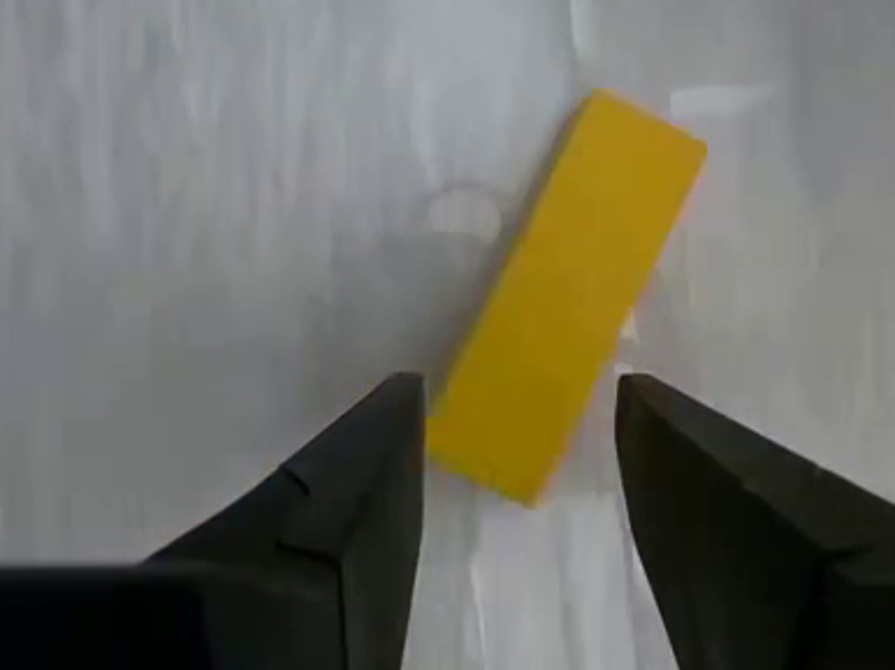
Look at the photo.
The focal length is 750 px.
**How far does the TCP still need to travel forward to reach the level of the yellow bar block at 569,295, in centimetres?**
3.2 cm

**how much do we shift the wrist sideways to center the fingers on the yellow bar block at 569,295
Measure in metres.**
right: 0.013 m

